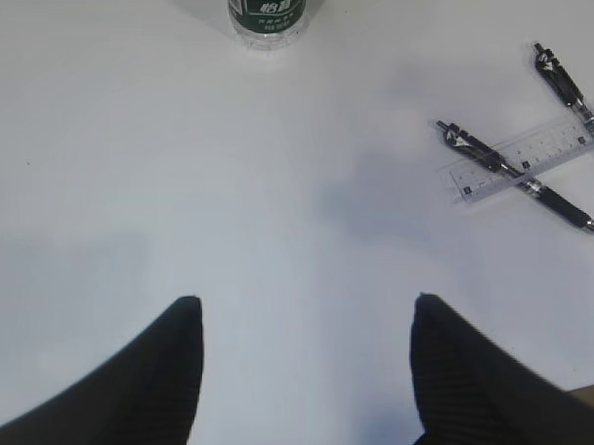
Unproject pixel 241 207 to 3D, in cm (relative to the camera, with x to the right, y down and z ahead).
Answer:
(-4.1, -1.1, 35.7)

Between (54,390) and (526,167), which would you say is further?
(526,167)

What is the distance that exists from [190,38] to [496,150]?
258 mm

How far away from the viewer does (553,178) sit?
37.5cm

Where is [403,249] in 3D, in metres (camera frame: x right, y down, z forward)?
(0.079, 0.020, 0.356)

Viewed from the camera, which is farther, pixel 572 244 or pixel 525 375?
pixel 572 244

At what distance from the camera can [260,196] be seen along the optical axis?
0.359 meters

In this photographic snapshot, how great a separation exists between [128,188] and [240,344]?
0.141 metres

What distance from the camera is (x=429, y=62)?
15.34 inches

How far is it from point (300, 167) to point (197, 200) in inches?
3.19

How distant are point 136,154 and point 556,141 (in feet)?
1.057

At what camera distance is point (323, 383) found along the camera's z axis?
0.335 m

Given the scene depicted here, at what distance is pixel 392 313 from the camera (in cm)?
34.6

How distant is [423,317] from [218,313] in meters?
0.249

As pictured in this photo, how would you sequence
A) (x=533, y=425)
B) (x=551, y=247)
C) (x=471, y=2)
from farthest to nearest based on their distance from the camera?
(x=471, y=2), (x=551, y=247), (x=533, y=425)

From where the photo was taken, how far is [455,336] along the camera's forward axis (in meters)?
0.096

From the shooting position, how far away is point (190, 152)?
1.195 ft

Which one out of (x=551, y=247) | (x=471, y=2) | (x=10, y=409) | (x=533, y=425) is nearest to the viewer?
(x=533, y=425)

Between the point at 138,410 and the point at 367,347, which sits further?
the point at 367,347

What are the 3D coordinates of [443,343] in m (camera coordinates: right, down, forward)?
(0.029, 0.024, 0.098)

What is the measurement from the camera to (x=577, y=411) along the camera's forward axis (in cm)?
7.3

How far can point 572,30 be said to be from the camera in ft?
1.316

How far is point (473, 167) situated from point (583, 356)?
0.155 m
